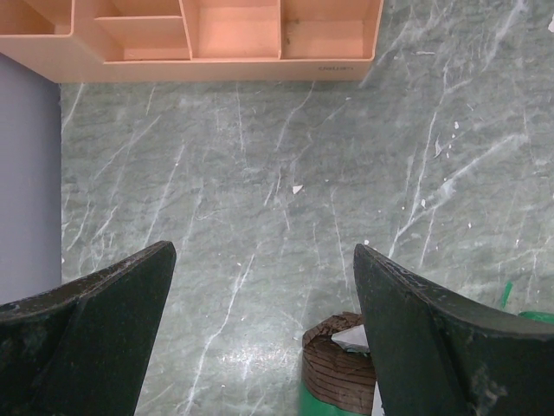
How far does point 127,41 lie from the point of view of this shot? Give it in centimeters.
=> 32.2 cm
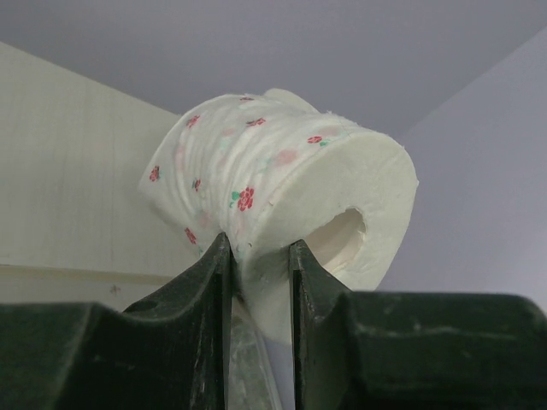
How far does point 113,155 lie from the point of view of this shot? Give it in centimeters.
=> 28.6 cm
